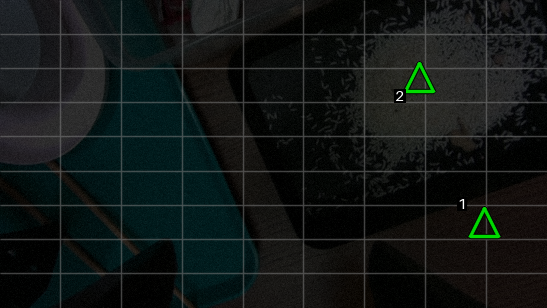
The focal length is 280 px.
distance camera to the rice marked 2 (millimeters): 242
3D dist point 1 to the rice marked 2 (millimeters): 159
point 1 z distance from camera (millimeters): 270
